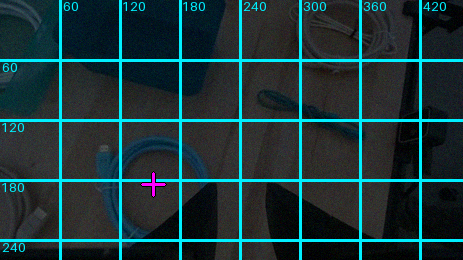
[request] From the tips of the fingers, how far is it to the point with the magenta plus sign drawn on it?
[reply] 245mm
